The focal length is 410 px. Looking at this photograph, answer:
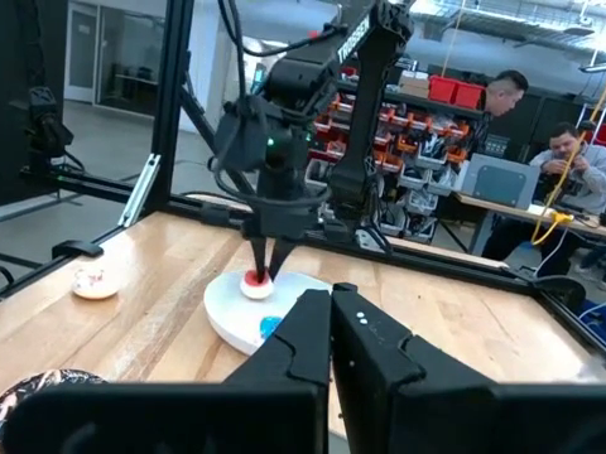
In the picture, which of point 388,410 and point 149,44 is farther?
point 149,44

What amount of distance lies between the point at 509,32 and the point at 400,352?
509.5 cm

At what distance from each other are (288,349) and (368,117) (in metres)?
0.651

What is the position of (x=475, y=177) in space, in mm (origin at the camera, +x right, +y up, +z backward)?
(920, 267, -2213)

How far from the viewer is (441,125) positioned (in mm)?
2155

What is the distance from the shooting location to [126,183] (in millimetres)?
795

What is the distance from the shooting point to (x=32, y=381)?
11.04 inches

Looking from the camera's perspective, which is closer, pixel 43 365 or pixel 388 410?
pixel 388 410

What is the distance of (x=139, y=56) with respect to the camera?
169.23 inches

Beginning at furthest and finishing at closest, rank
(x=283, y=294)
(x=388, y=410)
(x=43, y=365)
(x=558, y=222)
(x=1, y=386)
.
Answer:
(x=558, y=222), (x=283, y=294), (x=43, y=365), (x=1, y=386), (x=388, y=410)

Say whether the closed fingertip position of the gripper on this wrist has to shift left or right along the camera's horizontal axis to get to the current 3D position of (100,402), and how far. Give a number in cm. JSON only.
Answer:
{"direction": "left", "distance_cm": 2.4}

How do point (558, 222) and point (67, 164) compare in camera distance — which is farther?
point (558, 222)

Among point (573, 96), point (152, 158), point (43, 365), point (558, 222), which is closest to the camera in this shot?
point (43, 365)

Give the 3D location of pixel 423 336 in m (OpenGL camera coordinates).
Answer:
(0.154, -0.140, -0.528)

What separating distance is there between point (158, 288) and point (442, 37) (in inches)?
183.72

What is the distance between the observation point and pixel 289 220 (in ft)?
1.486

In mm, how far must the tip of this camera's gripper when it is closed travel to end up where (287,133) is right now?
345

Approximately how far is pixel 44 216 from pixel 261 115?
2.725 meters

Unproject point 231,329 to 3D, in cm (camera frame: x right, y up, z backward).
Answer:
(-7.4, -10.7, -41.9)

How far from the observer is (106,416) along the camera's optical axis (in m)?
0.034

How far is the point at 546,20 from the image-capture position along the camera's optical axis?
4.162m

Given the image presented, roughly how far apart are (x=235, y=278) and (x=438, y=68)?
14.757ft

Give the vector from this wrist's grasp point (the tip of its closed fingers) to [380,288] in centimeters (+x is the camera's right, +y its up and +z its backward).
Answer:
(11.4, -7.7, -53.2)

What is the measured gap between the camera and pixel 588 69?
4160 millimetres

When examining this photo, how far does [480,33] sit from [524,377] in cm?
465.7

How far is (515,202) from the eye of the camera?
7.241 ft

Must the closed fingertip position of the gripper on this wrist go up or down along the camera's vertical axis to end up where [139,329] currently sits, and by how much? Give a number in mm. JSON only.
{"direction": "down", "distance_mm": 86}
